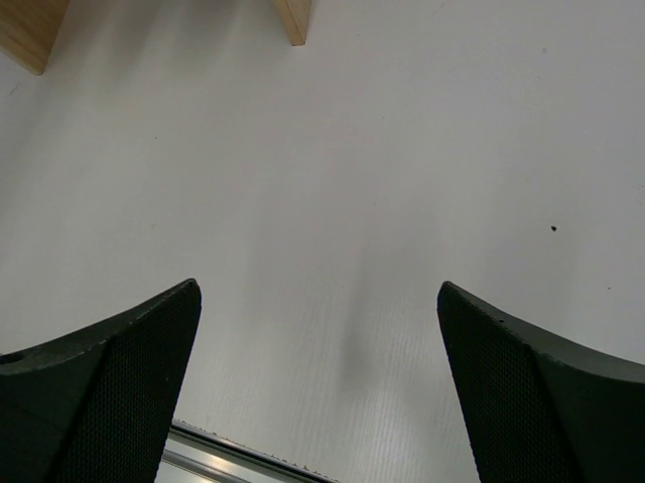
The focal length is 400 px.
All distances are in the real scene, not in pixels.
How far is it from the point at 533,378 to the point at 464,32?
15.04 inches

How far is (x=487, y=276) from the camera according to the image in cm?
30.8

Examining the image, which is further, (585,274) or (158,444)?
(585,274)

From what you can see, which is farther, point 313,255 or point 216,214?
point 216,214

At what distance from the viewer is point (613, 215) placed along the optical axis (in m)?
0.295

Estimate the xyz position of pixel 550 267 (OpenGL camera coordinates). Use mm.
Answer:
(172, -20, -298)

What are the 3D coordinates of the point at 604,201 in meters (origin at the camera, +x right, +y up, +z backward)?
(0.215, 0.030, -0.300)

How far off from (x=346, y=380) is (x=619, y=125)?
0.300 meters

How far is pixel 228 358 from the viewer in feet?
1.144

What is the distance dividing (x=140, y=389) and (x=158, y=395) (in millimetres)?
12

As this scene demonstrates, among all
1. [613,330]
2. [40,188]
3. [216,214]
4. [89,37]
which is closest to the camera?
[613,330]

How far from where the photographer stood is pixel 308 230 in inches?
14.18

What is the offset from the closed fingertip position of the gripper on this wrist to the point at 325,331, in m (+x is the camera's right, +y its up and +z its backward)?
(0.004, -0.058, -0.182)

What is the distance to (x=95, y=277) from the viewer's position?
413 mm

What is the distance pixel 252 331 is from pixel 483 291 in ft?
0.645

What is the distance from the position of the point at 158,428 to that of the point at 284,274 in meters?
0.245

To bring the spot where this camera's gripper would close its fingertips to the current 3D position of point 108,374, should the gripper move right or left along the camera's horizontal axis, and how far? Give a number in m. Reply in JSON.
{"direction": "left", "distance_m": 0.044}

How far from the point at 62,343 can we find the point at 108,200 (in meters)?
0.401

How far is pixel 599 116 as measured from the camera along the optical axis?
318 millimetres

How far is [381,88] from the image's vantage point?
0.381 meters

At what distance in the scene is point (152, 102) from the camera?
461 millimetres

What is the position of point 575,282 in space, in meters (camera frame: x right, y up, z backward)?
(0.187, -0.031, -0.290)

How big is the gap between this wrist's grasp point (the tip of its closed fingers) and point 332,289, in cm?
19.2

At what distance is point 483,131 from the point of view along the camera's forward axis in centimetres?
34.1

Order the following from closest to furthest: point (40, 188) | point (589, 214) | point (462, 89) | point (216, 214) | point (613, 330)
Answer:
point (613, 330) → point (589, 214) → point (462, 89) → point (216, 214) → point (40, 188)

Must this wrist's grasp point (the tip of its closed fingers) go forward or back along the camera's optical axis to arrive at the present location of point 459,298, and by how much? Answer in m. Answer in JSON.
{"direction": "back", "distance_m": 0.024}

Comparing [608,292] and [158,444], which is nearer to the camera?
[158,444]
